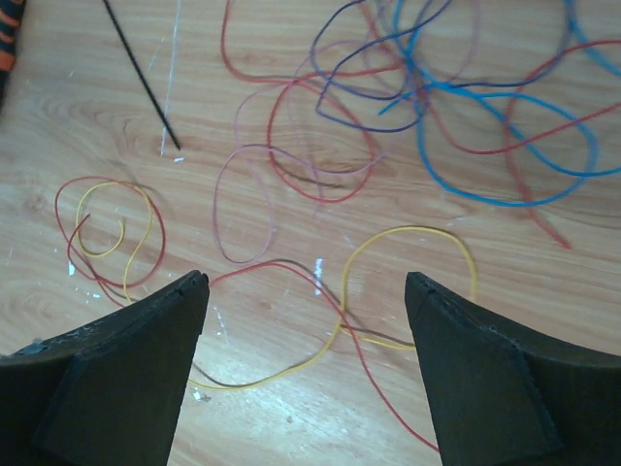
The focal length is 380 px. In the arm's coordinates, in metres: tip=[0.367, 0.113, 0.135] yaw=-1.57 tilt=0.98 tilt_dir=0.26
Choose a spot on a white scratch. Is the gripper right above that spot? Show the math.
White scratch: pixel (178, 16)
Going straight down, the gripper lands at: (361, 269)
Error right in the image ≈ -0.157 m
Error up in the image ≈ 0.216 m
Image right, in the arm's axes = (cos(yaw), sin(yaw)) = (cos(-1.57), sin(-1.57)) = (0.001, -1.000)
Image up, in the arm's axes = (-sin(yaw), cos(yaw)) = (1.000, 0.001)
Move = error right · image right + error up · image up = -0.157 · (0.001, -1.000) + 0.216 · (1.000, 0.001) = (0.216, 0.157) m
New position = tip + move = (0.367, 0.113) + (0.216, 0.157) = (0.583, 0.270) m
Length of the move = √(0.216² + 0.157²) = 0.267 m
Lined up (within 0.02 m)? 0.267 ≥ 0.02, so no
